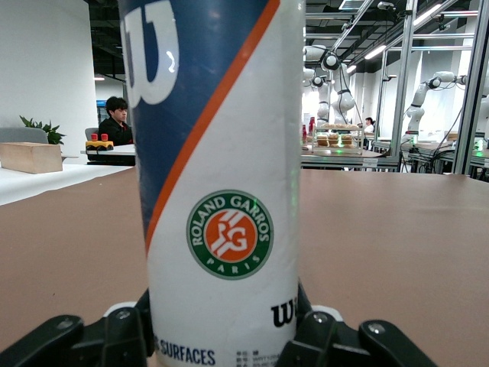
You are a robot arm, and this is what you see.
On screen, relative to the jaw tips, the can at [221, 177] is higher.
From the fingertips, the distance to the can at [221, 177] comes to 94 millimeters.
